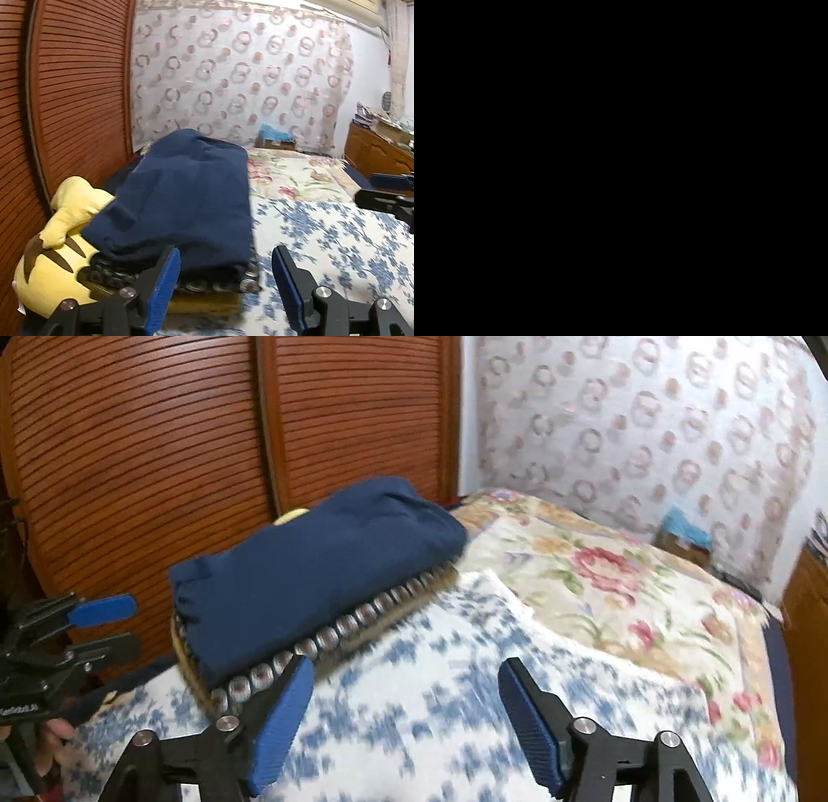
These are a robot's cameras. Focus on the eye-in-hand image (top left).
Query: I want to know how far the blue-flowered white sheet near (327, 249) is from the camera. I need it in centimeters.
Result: 26.6 cm
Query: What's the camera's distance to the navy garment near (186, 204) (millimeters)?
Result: 224 mm
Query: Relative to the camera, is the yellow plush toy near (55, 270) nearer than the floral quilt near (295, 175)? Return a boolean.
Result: true
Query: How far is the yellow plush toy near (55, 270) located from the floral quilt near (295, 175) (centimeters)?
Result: 118.4 cm
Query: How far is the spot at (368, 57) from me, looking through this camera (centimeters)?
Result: 165.4 cm
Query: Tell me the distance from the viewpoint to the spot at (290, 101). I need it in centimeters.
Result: 197.8 cm
